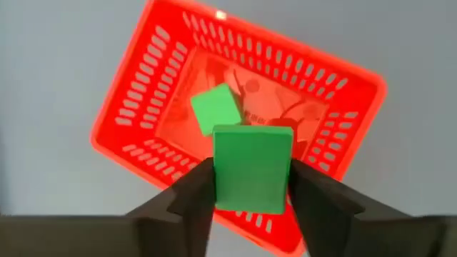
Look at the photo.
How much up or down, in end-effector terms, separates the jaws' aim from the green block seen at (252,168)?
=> Up: 0.9 cm.
